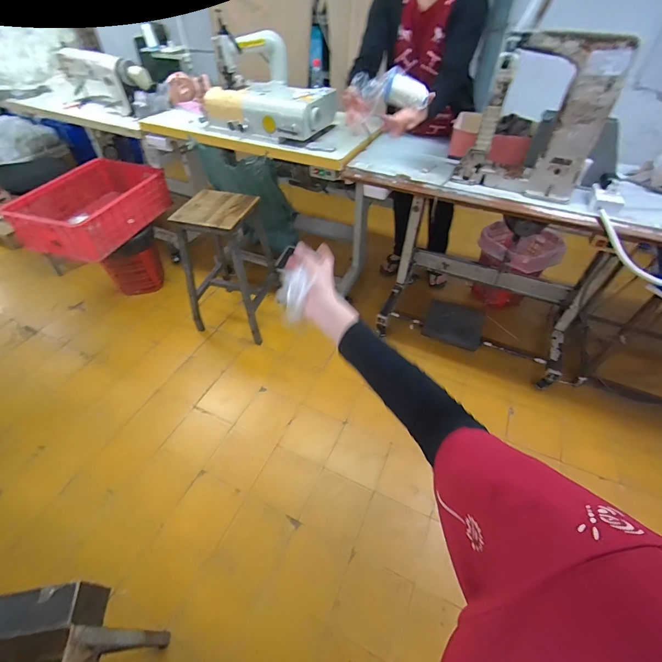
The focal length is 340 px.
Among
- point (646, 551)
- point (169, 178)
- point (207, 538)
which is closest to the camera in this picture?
point (646, 551)

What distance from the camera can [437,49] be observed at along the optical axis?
1124mm

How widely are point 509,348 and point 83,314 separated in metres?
2.050

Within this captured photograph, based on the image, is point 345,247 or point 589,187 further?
point 345,247

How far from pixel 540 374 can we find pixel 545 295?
0.412m

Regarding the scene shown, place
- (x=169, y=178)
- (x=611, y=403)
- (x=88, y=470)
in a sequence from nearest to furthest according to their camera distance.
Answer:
(x=88, y=470) → (x=611, y=403) → (x=169, y=178)

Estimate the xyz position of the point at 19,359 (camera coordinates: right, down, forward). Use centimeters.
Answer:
(-135.1, 12.5, 149.5)

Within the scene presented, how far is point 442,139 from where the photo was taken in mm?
1458

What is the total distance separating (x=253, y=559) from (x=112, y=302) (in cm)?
142.8

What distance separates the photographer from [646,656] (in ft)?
0.476

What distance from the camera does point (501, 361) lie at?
1.513 m

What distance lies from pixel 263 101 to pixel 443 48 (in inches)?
25.27

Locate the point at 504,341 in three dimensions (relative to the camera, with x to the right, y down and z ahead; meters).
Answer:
(0.810, 0.050, 1.606)

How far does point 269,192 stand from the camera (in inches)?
62.57

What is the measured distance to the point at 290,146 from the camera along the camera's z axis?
1.312 metres

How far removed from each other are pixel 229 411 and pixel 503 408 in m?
1.138

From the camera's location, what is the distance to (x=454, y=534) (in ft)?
1.030

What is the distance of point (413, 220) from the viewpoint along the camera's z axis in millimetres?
1563

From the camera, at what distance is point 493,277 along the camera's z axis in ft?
5.273

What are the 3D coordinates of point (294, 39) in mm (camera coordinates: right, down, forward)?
(-196, -1568, 1851)

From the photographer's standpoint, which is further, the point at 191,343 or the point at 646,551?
the point at 191,343

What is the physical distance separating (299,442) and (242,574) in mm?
436
